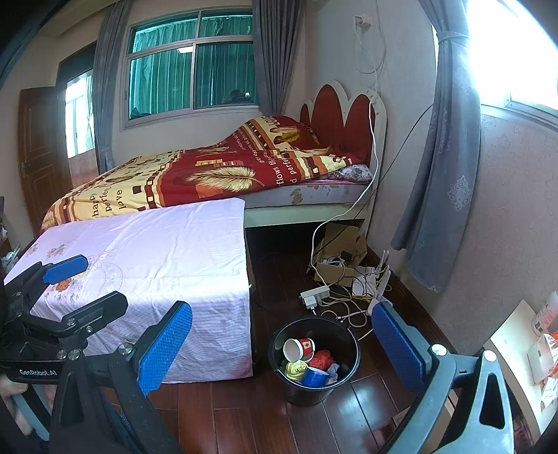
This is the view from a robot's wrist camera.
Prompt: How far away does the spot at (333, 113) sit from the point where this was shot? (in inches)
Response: Close to 52.4 inches.

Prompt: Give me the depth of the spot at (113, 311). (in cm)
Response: The camera is 10.5 centimeters from the spot at (113, 311).

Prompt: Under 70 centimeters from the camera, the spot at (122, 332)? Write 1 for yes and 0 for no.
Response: 1

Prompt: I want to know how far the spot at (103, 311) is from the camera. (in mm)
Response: Depth: 95 millimeters.

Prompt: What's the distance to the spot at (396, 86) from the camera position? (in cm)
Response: Depth: 74.3 centimeters.

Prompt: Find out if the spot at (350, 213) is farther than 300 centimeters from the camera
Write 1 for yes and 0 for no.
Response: 0

